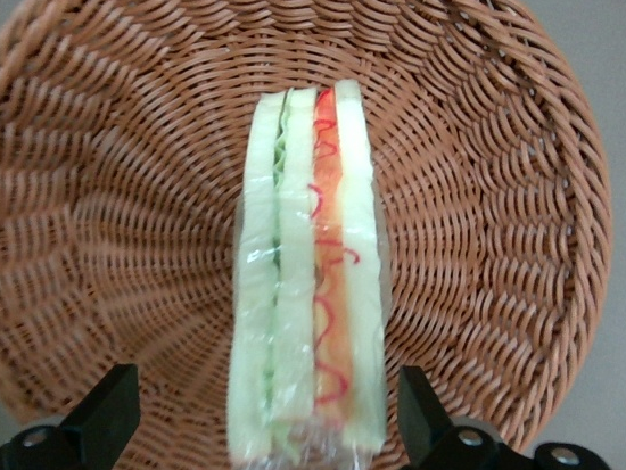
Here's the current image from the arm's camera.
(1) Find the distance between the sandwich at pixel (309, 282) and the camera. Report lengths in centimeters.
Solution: 14.3 cm
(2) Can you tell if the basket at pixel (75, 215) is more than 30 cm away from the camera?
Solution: no
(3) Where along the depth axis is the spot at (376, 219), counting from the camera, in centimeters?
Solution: 16.1 cm
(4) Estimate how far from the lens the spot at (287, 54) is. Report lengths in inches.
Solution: 8.5 in
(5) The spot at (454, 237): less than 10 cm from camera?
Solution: no
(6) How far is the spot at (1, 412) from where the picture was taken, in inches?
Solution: 10.5 in
